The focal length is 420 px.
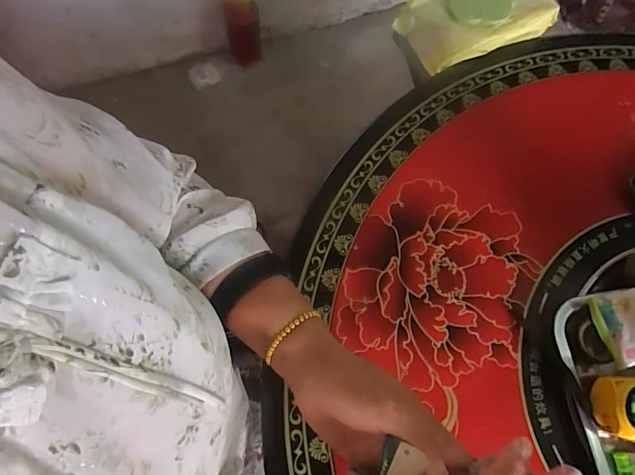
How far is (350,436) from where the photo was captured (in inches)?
11.78

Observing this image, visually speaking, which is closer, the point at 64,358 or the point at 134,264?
the point at 64,358

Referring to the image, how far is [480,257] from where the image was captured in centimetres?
48.6

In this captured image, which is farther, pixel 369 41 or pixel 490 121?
pixel 369 41

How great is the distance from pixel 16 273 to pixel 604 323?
49.4cm

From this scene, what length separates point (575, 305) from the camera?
442mm

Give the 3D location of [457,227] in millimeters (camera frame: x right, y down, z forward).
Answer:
(167, -10, 499)

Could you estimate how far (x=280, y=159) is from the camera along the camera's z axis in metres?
1.263

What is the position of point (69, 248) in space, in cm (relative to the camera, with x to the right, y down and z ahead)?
(-11.2, 0.6, 19.5)

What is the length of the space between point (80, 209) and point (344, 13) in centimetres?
136.7

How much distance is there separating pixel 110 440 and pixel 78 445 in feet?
0.061

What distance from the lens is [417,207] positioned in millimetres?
507

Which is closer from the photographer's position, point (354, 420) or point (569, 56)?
point (354, 420)

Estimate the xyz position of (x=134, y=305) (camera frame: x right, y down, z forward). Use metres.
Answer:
(-0.096, 0.037, 0.223)

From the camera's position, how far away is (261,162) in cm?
125.6

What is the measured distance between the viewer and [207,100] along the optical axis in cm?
123.5

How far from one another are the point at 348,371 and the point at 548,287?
0.315 metres

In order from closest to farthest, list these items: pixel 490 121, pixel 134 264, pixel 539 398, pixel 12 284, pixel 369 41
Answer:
pixel 12 284 < pixel 134 264 < pixel 539 398 < pixel 490 121 < pixel 369 41

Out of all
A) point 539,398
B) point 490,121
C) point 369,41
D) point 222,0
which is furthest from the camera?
point 369,41

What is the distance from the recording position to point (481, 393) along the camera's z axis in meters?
0.429

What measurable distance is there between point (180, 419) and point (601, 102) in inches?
24.74

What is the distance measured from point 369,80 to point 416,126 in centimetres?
87.0

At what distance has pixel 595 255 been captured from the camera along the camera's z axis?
0.488 metres
